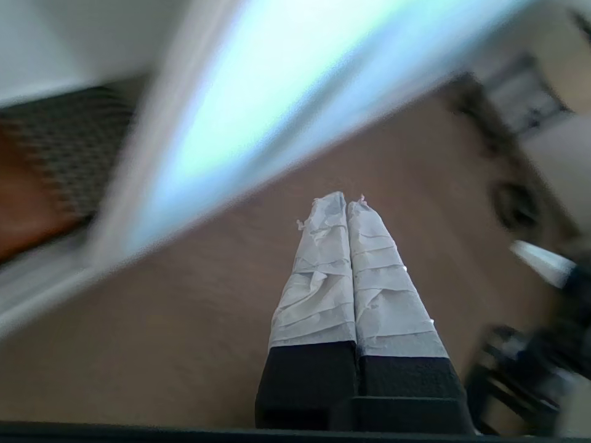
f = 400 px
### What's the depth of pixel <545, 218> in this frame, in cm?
approx. 209.8 centimetres

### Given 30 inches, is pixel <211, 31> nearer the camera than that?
yes

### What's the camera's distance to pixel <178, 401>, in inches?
approx. 32.2 inches

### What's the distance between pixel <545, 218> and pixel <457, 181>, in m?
approx. 0.657 metres

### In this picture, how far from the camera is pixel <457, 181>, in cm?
approx. 184.3 centimetres

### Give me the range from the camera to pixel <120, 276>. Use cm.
approx. 86.2 centimetres

